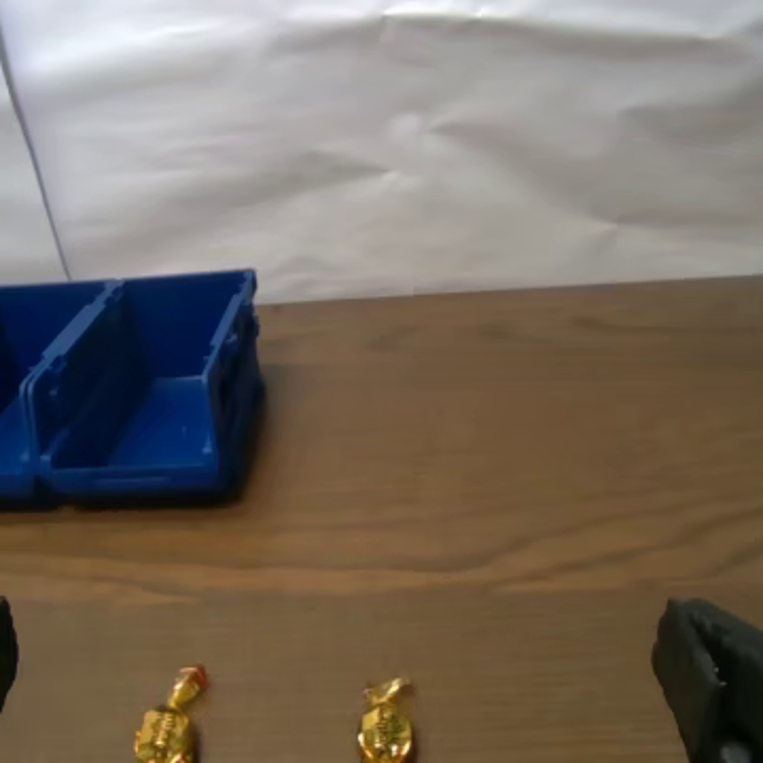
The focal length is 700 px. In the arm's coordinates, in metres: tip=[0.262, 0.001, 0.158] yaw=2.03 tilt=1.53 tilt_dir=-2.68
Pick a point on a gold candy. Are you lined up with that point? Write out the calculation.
Gold candy: pixel (384, 728)
Spot straight below the gripper: below the image
Error right in the image ≈ -0.001 m
Error up in the image ≈ 0.088 m
Image right, in the arm's axes = (cos(yaw), sin(yaw)) = (cos(2.03), sin(2.03)) = (-0.443, 0.896)
Image up, in the arm's axes = (-sin(yaw), cos(yaw)) = (-0.896, -0.443)
Move = error right × image right + error up × image up = -0.001 × (-0.443, 0.896) + 0.088 × (-0.896, -0.443) = (-0.078, -0.040) m
Target = tip + move = (0.262, 0.001) + (-0.078, -0.040) = (0.184, -0.039) m
Length of the move = √((-0.078)² + (-0.040)²) = 0.088 m
Lined up (within 0.02 m)? 0.088 ≥ 0.02, so no
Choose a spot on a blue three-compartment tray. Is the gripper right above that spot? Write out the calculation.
Blue three-compartment tray: pixel (75, 391)
Spot straight below the gripper: below the image
Error right in the image ≈ -0.169 m
Error up in the image ≈ 0.265 m
Image right, in the arm's axes = (cos(yaw), sin(yaw)) = (cos(2.03), sin(2.03)) = (-0.443, 0.896)
Image up, in the arm's axes = (-sin(yaw), cos(yaw)) = (-0.896, -0.443)
Move = error right × image right + error up × image up = -0.169 × (-0.443, 0.896) + 0.265 × (-0.896, -0.443) = (-0.163, -0.269) m
Target = tip + move = (0.262, 0.001) + (-0.163, -0.269) = (0.099, -0.268) m
Length of the move = √((-0.163)² + (-0.269)²) = 0.315 m
Lined up (within 0.02 m)? 0.315 ≥ 0.02, so no
